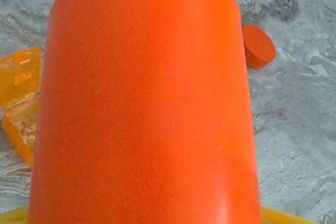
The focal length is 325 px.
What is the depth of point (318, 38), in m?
0.479
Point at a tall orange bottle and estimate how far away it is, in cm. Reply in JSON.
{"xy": [144, 126], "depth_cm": 5.9}
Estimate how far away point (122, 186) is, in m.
0.056
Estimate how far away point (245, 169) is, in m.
0.065
